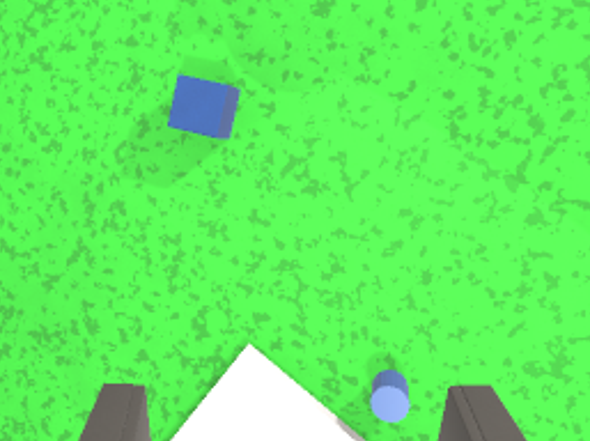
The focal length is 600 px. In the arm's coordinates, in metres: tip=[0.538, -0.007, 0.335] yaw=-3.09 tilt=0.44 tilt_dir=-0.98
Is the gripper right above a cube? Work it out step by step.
Cube: pixel (203, 106)
Spot straight below the gripper: (358, 239)
Offset right in the image ≈ -0.088 m
Offset up in the image ≈ 0.080 m
Image right, in the arm's axes = (cos(yaw), sin(yaw)) = (cos(-3.09), sin(-3.09)) = (-0.999, -0.052)
Image up, in the arm's axes = (-sin(yaw), cos(yaw)) = (0.052, -0.999)
Move = offset right * image right + offset up * image up = -0.088 * (-0.999, -0.052) + 0.080 * (0.052, -0.999) = (0.092, -0.075) m
Goal = tip + move = (0.538, -0.007) + (0.092, -0.075) = (0.630, -0.082) m
Length of the move = sqrt(0.092^2 + (-0.075)^2) = 0.119 m
Lined up (within 0.02 m)? 0.119 >= 0.02, so no
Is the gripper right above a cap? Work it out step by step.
Cap: pixel (389, 396)
Spot straight below the gripper: (358, 239)
Offset right in the image ≈ 0.020 m
Offset up in the image ≈ -0.085 m
Image right, in the arm's axes = (cos(yaw), sin(yaw)) = (cos(-3.09), sin(-3.09)) = (-0.999, -0.052)
Image up, in the arm's axes = (-sin(yaw), cos(yaw)) = (0.052, -0.999)
Move = offset right * image right + offset up * image up = 0.020 * (-0.999, -0.052) + (-0.085) * (0.052, -0.999) = (-0.024, 0.084) m
Goal = tip + move = (0.538, -0.007) + (-0.024, 0.084) = (0.514, 0.077) m
Length of the move = sqrt((-0.024)^2 + 0.084^2) = 0.087 m
Lined up (within 0.02 m)? 0.087 >= 0.02, so no
